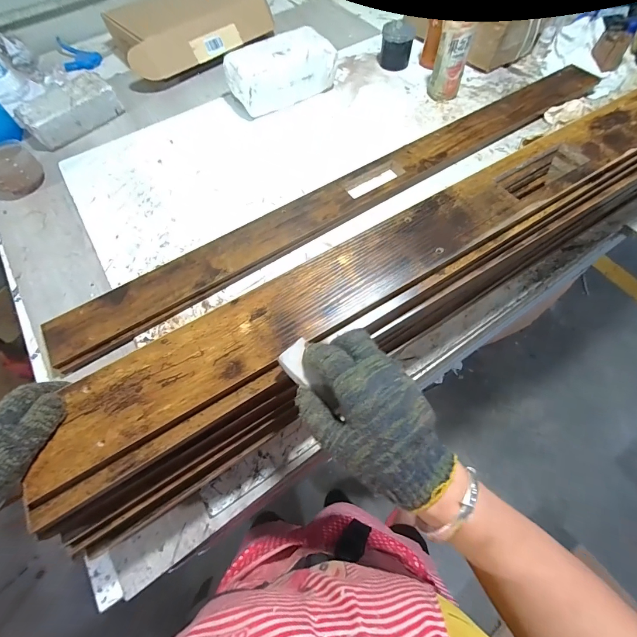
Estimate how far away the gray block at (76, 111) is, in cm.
77.2
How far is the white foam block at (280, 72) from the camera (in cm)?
77.3
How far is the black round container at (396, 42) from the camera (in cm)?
84.3
